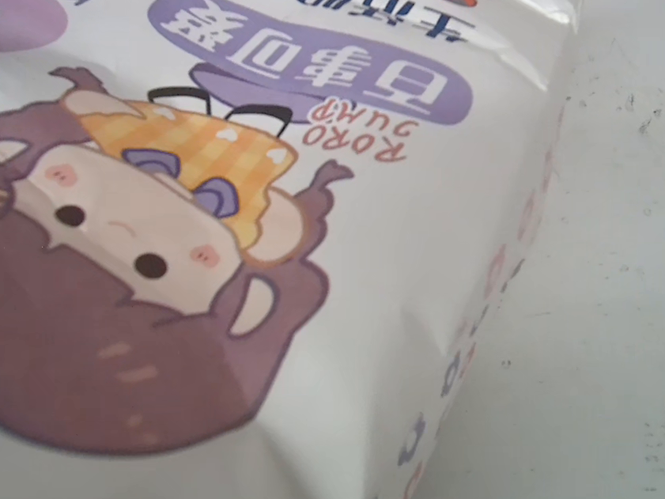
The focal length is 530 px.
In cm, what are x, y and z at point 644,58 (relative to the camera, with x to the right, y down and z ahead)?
(19.9, -11.4, 33.3)

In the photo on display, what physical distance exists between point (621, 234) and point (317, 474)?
0.241 m

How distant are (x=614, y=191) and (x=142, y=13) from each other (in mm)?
246

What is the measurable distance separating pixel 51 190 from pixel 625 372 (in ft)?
0.759

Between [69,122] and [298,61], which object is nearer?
[69,122]

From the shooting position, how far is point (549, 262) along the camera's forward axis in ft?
0.877

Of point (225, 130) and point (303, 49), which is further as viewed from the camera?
point (303, 49)

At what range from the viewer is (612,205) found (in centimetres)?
27.9

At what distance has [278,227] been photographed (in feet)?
0.371

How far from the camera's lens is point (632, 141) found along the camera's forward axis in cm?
29.9

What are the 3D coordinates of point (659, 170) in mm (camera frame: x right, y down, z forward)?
(177, -41, 286)

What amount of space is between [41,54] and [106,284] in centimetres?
8.5

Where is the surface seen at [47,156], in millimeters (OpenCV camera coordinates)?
(-60, -18, 110)

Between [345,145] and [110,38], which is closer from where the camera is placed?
[345,145]

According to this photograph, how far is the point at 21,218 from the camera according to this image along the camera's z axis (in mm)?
96

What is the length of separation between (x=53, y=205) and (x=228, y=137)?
44mm

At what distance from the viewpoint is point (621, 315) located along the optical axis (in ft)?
0.814

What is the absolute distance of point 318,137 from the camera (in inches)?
5.28

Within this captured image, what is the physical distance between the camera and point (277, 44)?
0.162 meters

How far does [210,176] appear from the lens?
120mm

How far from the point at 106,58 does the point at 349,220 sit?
0.086m
